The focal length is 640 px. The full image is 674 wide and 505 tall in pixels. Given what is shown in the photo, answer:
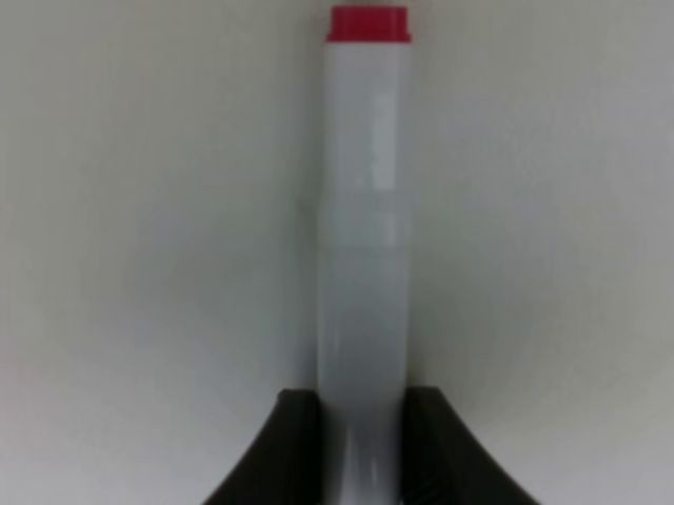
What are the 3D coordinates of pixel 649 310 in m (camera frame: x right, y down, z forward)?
(0.057, 0.010, 0.121)

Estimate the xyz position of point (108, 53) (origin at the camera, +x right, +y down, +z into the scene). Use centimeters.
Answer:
(-3.9, -3.4, 10.8)

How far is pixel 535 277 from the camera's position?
4.68 inches

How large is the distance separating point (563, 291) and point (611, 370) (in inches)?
0.76

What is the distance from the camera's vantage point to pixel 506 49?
107 millimetres

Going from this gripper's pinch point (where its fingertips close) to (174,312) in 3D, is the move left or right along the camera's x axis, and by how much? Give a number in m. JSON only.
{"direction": "left", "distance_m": 0.035}

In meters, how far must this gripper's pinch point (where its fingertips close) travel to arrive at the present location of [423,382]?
0.014

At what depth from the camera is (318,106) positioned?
0.110 meters

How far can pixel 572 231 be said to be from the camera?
11.6 centimetres

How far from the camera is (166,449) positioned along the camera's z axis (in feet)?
0.429

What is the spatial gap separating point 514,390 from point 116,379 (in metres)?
0.078

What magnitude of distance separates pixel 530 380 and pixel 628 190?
40 mm

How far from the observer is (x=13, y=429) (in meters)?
0.130

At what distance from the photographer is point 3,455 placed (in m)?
0.132

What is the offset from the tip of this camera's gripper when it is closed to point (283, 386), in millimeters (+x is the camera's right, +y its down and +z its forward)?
(-15, -4, 2)

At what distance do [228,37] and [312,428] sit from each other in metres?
0.066

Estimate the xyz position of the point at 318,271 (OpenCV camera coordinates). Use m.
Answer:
(-0.004, 0.003, 0.118)

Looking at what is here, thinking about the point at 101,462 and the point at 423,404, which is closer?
the point at 423,404

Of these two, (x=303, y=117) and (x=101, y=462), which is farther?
(x=101, y=462)

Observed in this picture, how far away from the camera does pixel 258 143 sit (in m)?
0.112

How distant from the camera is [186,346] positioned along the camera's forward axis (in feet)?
0.406

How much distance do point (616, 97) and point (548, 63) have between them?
0.013m

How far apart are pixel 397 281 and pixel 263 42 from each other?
46mm

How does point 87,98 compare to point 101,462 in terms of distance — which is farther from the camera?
point 101,462
